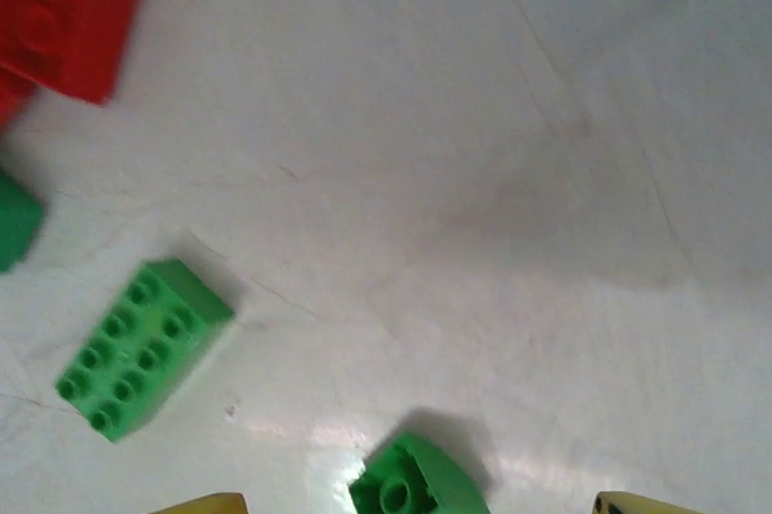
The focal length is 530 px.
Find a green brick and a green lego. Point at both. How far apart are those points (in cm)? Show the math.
Green brick: at (14, 210), depth ~ 18.5 cm
Green lego: at (168, 317), depth ~ 17.6 cm
Offset across the image ~ 7.1 cm
Depth offset = 18.5 - 17.6 = 0.9 cm
Total distance = sqrt(offset across the image**2 + depth offset**2) = sqrt(7.1**2 + 0.9**2) = 7.2 cm
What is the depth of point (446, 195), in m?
0.17
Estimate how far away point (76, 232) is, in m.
0.20
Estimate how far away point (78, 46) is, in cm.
16.3
